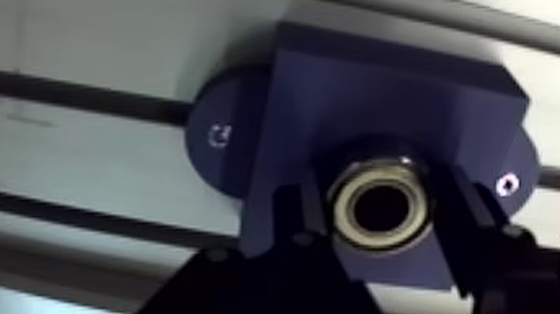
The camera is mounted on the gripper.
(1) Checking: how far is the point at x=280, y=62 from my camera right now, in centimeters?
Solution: 16.6
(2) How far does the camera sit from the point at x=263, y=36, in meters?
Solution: 0.188
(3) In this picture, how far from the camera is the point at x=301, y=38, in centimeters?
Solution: 17.4
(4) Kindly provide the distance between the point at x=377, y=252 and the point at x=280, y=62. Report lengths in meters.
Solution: 0.062
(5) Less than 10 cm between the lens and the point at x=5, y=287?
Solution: No
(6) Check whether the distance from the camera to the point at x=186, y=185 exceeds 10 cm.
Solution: Yes
